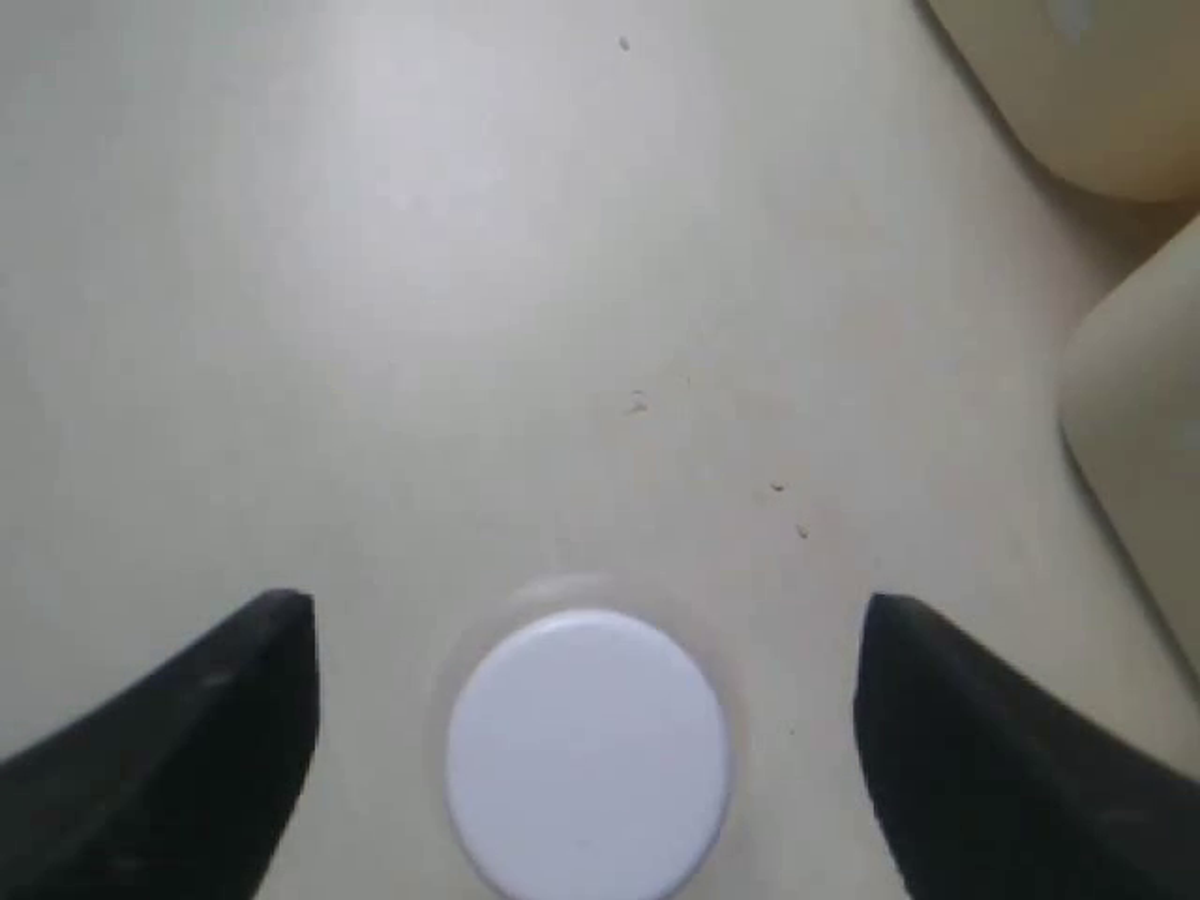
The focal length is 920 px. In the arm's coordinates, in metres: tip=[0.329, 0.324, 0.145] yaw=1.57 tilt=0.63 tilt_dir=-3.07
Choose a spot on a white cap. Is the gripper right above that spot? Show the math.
White cap: at (589, 758)
Where the gripper would land: (594, 654)
Offset right in the picture ≈ 0.000 m
Offset up in the picture ≈ -0.013 m
Picture right, in the arm's axes = (cos(yaw), sin(yaw)) = (cos(1.57), sin(1.57)) = (0.001, 1.000)
Picture up, in the arm's axes = (-sin(yaw), cos(yaw)) = (-1.000, 0.001)
Move = offset right × picture right + offset up × picture up = 0.000 × (0.001, 1.000) + (-0.013) × (-1.000, 0.001) = (0.013, 0.000) m
Target = tip + move = (0.329, 0.324) + (0.013, 0.000) = (0.342, 0.324) m
Distance to move = √(0.013² + 0.000²) = 0.013 m
Lined up (within 0.02 m)? 0.013 < 0.02, so yes
